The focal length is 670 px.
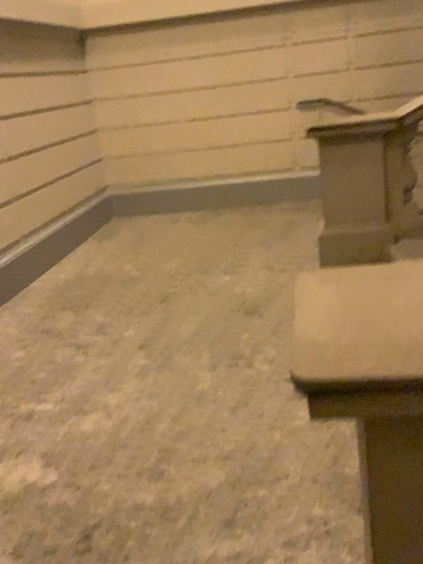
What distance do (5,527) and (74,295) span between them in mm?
2377

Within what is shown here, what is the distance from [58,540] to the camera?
7.01 ft

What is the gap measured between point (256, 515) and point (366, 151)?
2.78 meters

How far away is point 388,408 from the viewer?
100cm

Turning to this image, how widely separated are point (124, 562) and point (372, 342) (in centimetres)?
137

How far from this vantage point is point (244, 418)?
2.71 meters

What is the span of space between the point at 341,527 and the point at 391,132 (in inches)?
115

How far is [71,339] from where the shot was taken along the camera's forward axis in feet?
12.3

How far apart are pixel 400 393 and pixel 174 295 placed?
3.31 m

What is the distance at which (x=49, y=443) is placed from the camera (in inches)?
107

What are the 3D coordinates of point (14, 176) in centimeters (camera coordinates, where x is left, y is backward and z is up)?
(146, -493, 78)

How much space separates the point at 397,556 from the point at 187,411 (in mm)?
1782

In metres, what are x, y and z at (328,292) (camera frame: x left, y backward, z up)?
(-0.20, -1.15, -0.02)

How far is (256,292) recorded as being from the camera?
13.5 feet

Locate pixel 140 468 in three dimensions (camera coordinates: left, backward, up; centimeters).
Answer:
(26, -246, -68)

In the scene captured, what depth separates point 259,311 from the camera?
3.81m

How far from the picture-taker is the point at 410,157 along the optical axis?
14.1 ft

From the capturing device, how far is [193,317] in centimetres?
384
